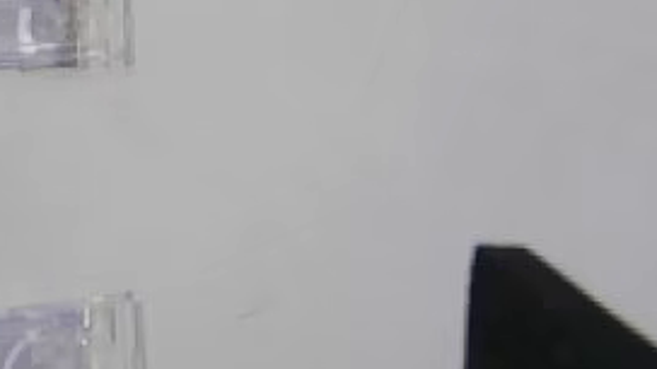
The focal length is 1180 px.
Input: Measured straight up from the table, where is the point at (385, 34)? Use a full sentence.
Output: Measured up from the table, the point at (385, 34) is at 0.0 in.
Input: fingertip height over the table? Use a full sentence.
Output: The fingertips are 7.9 in off the table.
